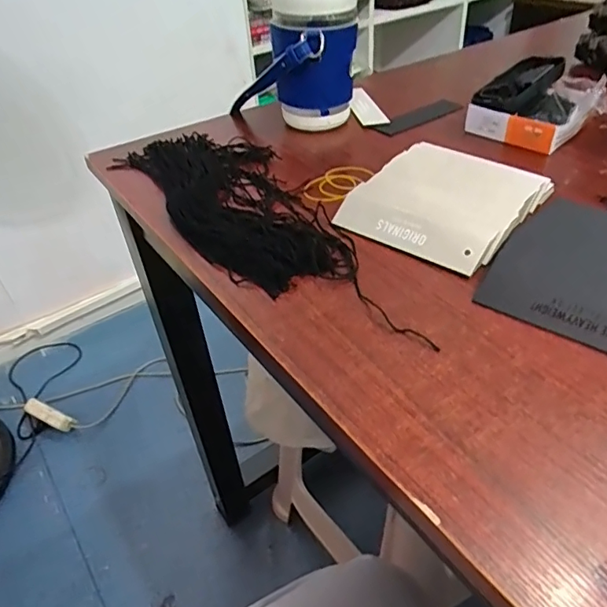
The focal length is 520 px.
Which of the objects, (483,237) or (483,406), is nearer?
(483,406)

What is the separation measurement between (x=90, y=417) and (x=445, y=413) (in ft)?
3.636

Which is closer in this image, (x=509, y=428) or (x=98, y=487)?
(x=509, y=428)

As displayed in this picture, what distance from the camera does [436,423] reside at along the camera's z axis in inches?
10.97

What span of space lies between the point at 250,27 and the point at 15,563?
55.63 inches

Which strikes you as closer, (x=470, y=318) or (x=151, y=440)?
(x=470, y=318)

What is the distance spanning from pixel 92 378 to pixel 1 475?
11.84 inches

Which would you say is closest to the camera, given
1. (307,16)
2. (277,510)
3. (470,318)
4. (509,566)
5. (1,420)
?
(509,566)

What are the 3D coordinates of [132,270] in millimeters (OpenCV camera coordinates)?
(-490, -93, 1478)

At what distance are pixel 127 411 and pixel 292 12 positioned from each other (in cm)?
98.2

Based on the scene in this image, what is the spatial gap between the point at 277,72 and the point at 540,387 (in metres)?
0.420

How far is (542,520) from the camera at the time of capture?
23.4cm

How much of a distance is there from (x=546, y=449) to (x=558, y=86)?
0.471m

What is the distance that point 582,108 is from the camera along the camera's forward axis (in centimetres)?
54.2

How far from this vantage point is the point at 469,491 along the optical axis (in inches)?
9.71

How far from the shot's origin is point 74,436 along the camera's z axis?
115.9 cm

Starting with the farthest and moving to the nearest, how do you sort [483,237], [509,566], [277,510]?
[277,510]
[483,237]
[509,566]

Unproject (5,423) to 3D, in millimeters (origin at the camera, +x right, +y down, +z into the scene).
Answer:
(-694, 279, 1200)

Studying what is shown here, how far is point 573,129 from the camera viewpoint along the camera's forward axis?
1.752 ft

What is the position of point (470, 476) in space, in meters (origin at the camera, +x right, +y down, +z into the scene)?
(0.082, 0.085, 0.253)

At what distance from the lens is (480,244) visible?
1.245ft

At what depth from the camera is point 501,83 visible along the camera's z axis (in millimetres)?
569

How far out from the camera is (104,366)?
1.327 m
